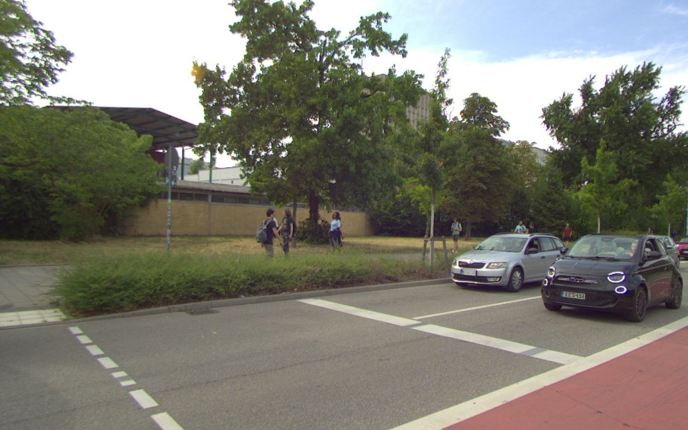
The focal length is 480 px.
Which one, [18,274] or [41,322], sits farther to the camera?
[18,274]

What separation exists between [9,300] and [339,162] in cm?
1281

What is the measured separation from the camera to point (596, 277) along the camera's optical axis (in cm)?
822

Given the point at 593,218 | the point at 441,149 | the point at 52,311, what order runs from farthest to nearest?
the point at 593,218 → the point at 441,149 → the point at 52,311

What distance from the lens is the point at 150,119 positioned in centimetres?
4730

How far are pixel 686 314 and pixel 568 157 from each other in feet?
154

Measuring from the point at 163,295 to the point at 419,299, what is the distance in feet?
16.4

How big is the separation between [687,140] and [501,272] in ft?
155

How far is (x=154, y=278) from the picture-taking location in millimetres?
8713

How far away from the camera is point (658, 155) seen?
166 feet

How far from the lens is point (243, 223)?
32.7m

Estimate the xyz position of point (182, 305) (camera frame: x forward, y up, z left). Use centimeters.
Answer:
(868, -156, 288)

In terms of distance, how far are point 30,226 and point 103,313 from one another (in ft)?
51.3

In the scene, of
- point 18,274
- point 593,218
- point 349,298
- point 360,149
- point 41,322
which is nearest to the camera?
point 41,322

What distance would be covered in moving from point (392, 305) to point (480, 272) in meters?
3.57

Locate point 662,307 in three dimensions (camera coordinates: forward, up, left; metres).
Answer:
(9.44, -1.79, -6.39)

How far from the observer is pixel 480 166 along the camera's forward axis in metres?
35.7

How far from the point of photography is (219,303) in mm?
9112

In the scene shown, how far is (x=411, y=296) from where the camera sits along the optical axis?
10485 mm

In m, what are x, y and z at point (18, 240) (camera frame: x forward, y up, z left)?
(19.26, -0.98, 12.73)

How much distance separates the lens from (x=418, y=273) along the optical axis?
13671 millimetres

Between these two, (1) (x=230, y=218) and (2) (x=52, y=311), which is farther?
(1) (x=230, y=218)

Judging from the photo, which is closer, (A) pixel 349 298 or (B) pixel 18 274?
(A) pixel 349 298
